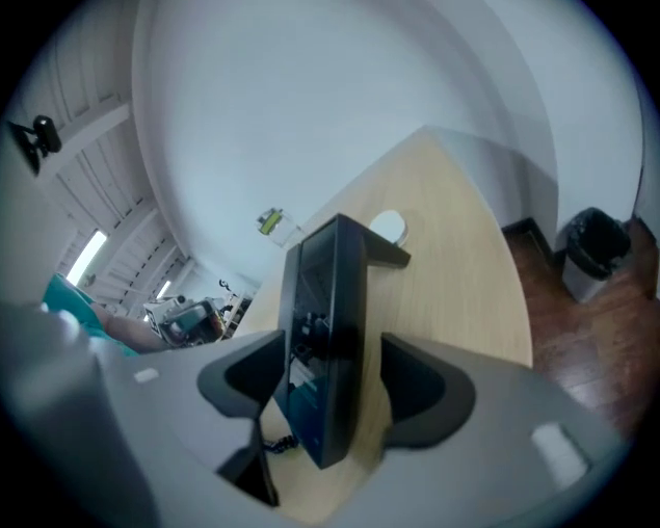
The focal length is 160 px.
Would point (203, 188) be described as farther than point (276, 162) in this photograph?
Yes

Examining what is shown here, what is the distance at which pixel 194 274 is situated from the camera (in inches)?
147.28

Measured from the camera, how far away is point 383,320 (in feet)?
0.468

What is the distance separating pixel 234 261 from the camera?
6.758 ft

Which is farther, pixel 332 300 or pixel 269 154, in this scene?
pixel 269 154

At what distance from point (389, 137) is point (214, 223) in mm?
1758

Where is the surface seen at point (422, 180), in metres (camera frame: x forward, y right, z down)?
(0.220, 0.154, -0.139)

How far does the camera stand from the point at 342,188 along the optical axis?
0.710 metres

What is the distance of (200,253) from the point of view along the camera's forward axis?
8.352 feet

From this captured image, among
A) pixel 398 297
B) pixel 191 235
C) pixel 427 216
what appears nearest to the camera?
pixel 398 297

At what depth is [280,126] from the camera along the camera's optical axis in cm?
53.7

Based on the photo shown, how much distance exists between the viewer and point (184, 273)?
3.252 metres

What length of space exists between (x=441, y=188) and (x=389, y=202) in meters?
0.103

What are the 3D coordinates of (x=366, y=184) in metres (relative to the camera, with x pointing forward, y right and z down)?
(0.452, 0.113, -0.248)

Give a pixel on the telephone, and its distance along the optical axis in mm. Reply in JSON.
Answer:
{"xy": [323, 341], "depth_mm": 85}

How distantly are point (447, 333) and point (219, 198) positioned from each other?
151.0 cm

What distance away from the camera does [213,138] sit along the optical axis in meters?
0.653

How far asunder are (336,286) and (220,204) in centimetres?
149.8
